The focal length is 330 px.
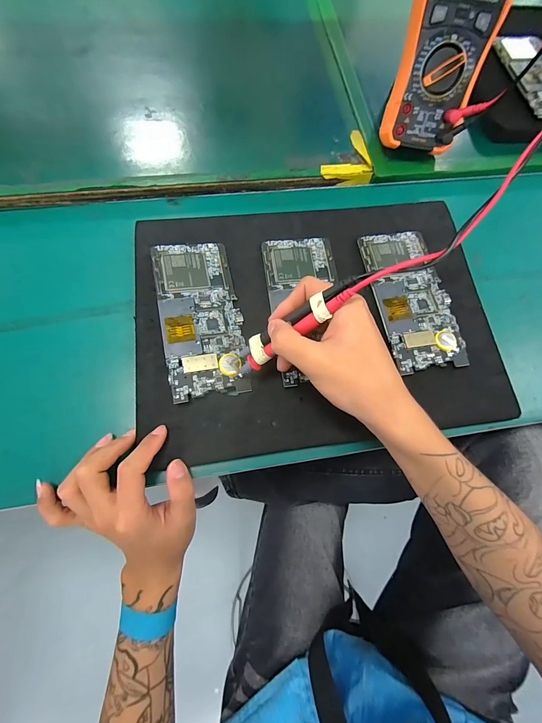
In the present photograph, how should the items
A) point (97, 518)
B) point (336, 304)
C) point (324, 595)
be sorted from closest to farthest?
point (336, 304)
point (97, 518)
point (324, 595)

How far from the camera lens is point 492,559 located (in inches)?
9.59

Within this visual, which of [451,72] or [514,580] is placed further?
[451,72]

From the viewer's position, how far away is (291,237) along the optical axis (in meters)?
0.344

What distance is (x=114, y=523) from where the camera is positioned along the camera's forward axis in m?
0.246

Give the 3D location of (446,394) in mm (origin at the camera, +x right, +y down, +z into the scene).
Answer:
(162, 30, 301)

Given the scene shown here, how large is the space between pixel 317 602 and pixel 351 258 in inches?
16.36

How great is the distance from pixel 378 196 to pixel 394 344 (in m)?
0.234

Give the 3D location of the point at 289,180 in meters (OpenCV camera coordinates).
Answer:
(0.021, -0.203, 0.368)

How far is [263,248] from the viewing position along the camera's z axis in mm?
336

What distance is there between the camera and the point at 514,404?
0.307 metres

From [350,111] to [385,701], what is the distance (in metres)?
0.661

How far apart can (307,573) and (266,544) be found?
0.074 m

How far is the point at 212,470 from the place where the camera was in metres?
0.279

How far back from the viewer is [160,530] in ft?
0.845

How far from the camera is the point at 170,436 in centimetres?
27.4

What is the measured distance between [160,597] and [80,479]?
131 mm

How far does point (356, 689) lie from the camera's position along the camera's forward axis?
13.10 inches

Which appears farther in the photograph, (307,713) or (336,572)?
(336,572)

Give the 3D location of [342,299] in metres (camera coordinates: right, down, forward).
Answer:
(0.048, -0.042, 0.219)

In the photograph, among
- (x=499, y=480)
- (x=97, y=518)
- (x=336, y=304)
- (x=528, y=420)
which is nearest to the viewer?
(x=336, y=304)

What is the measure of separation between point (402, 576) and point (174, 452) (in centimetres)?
38.0

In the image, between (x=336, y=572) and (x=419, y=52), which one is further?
(x=336, y=572)
